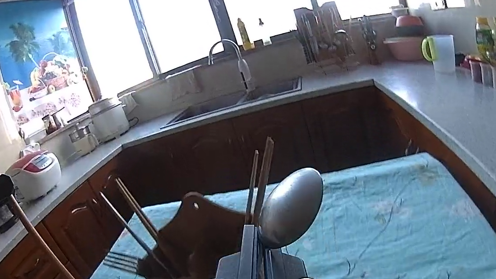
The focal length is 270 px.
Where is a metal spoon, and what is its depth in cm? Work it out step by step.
Pixel: (293, 212)
Endpoints: (262, 243), (320, 174)
Span in the image = √((320 − 262)² + (243 − 174)²) = 90 px
True span ≈ 3.6 cm
Depth = focal length × true span / span in the image = 270 × 3.6 / 90 = 10.8 cm
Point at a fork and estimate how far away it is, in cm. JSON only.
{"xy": [121, 261], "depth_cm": 51.8}
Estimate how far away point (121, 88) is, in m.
2.090
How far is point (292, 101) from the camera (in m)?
1.216
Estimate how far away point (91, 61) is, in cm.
201.6
